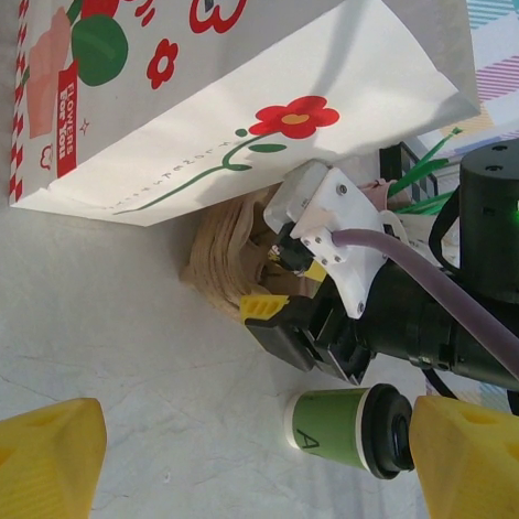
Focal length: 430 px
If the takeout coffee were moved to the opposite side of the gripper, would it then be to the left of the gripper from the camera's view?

Yes.

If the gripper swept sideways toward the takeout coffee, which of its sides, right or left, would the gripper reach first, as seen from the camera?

Left.

